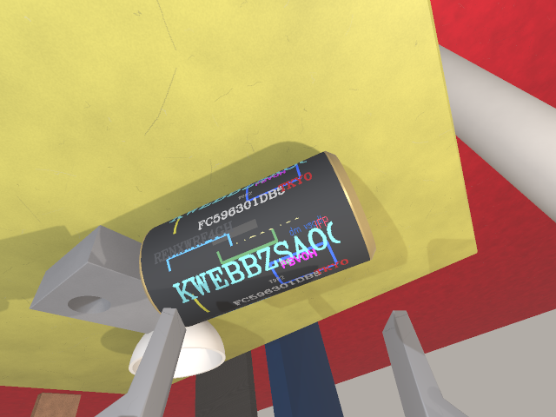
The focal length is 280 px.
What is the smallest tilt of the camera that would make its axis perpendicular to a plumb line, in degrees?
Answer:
43
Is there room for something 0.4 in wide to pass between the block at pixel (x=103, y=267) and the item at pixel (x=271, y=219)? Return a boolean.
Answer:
true
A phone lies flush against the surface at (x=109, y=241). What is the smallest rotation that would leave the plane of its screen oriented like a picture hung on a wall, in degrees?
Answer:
0
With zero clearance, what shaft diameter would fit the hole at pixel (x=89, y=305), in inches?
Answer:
1.0
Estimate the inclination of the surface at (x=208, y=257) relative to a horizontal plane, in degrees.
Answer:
53
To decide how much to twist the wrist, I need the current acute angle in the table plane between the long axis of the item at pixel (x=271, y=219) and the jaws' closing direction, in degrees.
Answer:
22
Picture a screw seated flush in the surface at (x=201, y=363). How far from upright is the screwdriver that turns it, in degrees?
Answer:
80
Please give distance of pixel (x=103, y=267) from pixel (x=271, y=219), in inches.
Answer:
4.4
